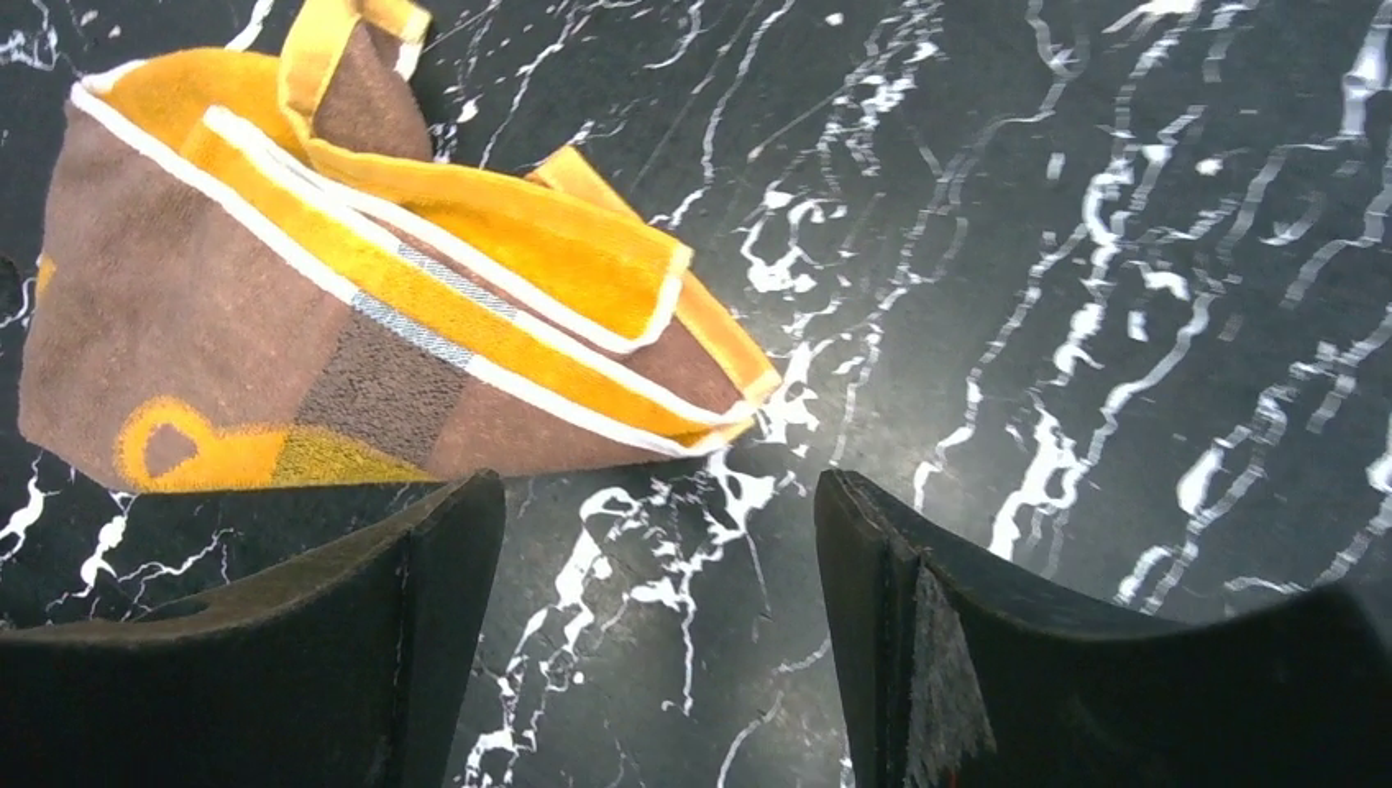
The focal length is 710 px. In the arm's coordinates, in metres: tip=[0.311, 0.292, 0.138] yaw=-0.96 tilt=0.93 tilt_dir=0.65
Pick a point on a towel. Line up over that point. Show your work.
Towel: at (340, 311)
Where the gripper would land: (684, 463)
Offset right in the image: about -0.118 m
Offset up in the image: about 0.055 m
Image right, in the arm's axes = (cos(yaw), sin(yaw)) = (cos(-0.96), sin(-0.96)) = (0.574, -0.819)
Image up, in the arm's axes = (-sin(yaw), cos(yaw)) = (0.819, 0.574)
Move = offset right * image right + offset up * image up = -0.118 * (0.574, -0.819) + 0.055 * (0.819, 0.574) = (-0.023, 0.128) m
New position = tip + move = (0.311, 0.292) + (-0.023, 0.128) = (0.288, 0.420) m
Length of the move = sqrt((-0.023)^2 + 0.128^2) = 0.130 m
Already lined up (within 0.02 m)? 0.130 >= 0.02, so no
